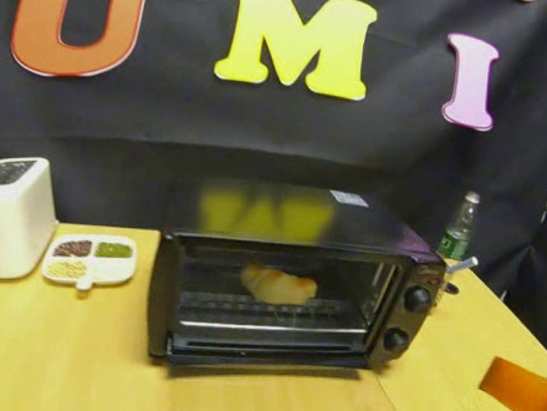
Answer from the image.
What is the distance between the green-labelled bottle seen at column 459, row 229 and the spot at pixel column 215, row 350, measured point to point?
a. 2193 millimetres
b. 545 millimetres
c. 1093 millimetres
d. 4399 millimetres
b
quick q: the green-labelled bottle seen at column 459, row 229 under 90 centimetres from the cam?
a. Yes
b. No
a
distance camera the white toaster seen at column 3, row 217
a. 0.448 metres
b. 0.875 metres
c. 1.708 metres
a
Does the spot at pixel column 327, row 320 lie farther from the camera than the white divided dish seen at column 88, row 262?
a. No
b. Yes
a
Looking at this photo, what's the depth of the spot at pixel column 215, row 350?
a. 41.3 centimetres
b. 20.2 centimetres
a
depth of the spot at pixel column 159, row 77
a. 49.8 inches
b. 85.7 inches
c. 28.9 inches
c
